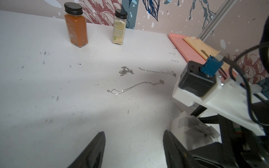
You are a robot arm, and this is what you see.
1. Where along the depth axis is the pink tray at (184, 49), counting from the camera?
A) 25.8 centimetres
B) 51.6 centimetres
B
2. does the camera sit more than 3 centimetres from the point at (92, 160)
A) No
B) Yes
B
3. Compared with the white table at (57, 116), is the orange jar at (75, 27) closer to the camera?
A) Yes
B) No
B
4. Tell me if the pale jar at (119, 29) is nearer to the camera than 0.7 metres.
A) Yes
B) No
A
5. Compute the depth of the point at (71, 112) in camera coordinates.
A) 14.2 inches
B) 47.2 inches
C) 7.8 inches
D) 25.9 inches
C
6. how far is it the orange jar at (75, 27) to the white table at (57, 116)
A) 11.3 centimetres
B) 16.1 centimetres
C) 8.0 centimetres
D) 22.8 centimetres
D
